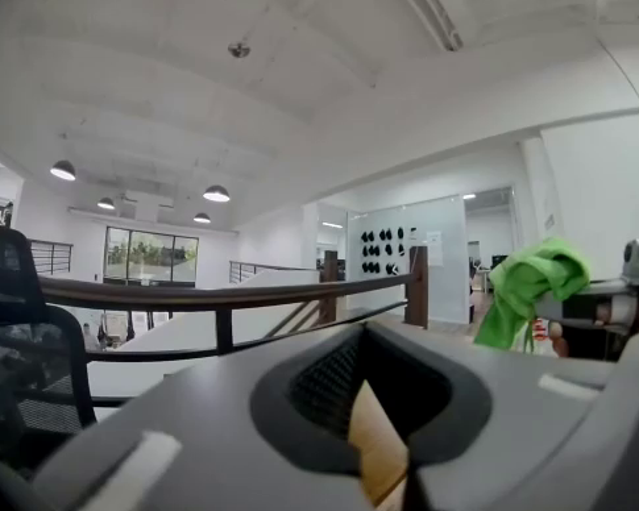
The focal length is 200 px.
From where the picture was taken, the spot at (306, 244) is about 3.759 m away.
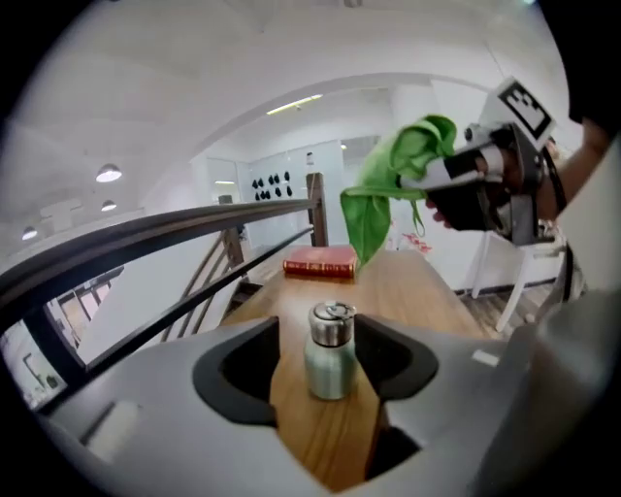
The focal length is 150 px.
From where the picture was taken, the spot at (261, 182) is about 3.559 m away.
